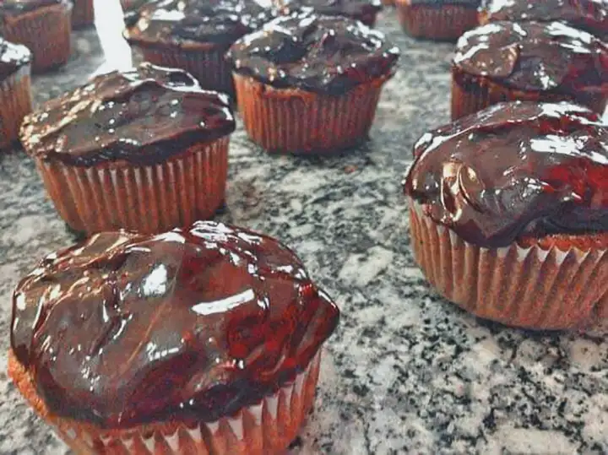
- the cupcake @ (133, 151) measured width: 63 mm
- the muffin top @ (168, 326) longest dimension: 81 mm
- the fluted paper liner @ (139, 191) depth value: 346 mm
